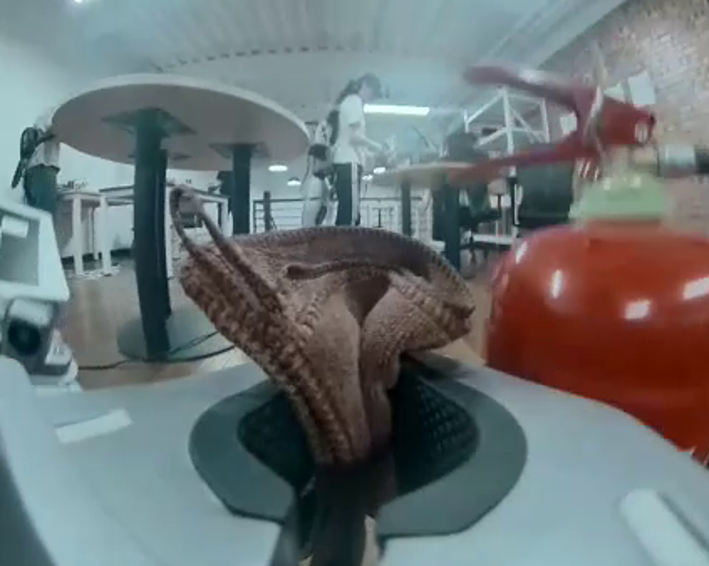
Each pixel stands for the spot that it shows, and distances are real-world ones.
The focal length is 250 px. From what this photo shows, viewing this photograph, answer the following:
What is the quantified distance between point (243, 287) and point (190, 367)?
2.461 ft

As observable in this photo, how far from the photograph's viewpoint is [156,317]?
677mm

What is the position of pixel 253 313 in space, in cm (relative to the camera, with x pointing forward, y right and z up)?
(7.5, -3.0, -1.0)

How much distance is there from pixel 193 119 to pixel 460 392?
79.4 centimetres

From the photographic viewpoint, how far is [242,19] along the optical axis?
1.72 meters

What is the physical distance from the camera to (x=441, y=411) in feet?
0.26

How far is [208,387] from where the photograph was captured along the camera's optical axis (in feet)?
0.25

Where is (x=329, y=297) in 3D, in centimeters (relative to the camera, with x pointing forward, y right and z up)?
(8.8, -0.9, -0.5)

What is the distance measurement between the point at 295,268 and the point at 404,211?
183.9 centimetres

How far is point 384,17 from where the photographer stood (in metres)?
1.81

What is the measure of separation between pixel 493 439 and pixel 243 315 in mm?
76

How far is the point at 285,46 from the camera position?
7.426 feet

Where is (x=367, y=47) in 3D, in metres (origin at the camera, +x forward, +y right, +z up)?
(2.347, 0.137, 2.948)

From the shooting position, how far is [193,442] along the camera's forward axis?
0.05 metres

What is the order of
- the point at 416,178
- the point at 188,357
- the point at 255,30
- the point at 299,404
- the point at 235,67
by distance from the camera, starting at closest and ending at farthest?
the point at 299,404 < the point at 188,357 < the point at 416,178 < the point at 255,30 < the point at 235,67

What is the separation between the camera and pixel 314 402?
0.264 feet

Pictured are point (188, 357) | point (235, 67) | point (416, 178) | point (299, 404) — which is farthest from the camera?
point (235, 67)

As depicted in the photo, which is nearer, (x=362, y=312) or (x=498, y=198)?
(x=362, y=312)

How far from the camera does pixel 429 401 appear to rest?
8.4cm

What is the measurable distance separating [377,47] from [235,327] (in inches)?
147.42

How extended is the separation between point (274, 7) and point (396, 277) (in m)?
3.29

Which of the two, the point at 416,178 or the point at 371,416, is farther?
the point at 416,178

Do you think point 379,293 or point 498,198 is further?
point 498,198
